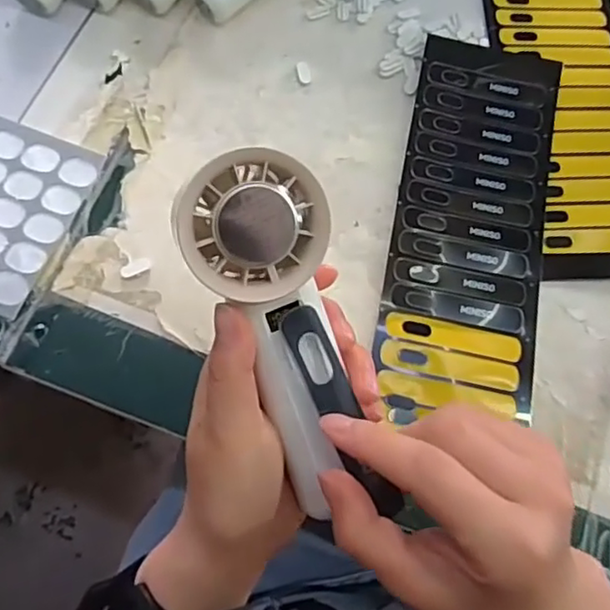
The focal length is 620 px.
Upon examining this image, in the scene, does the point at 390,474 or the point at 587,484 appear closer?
the point at 390,474

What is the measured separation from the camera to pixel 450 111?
453mm

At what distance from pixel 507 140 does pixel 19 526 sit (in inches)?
39.58

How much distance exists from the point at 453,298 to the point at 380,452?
22.0 cm

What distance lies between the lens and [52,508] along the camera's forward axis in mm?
1087

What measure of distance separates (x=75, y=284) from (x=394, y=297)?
214 millimetres

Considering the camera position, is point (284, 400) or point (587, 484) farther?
point (587, 484)

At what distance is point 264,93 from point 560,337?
277mm

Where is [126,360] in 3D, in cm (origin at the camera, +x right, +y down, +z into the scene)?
(-11.4, 3.2, 40.9)

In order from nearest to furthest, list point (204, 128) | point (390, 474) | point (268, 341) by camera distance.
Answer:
1. point (390, 474)
2. point (268, 341)
3. point (204, 128)

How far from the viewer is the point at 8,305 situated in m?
0.412

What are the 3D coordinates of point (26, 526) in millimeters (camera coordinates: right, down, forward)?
(-457, 354, 1083)

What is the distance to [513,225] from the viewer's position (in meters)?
0.436

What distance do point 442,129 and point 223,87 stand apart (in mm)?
169

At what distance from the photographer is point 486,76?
1.504ft

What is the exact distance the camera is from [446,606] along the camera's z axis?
23.6cm

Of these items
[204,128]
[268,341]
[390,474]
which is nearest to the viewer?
[390,474]

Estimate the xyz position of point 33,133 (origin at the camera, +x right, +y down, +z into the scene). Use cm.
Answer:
(-19.7, -12.8, 44.4)

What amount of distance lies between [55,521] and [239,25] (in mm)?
913

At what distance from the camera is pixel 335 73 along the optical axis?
46.8cm

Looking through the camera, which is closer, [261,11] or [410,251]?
[410,251]

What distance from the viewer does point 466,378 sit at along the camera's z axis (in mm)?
410

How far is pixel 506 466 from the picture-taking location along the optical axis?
0.225 m
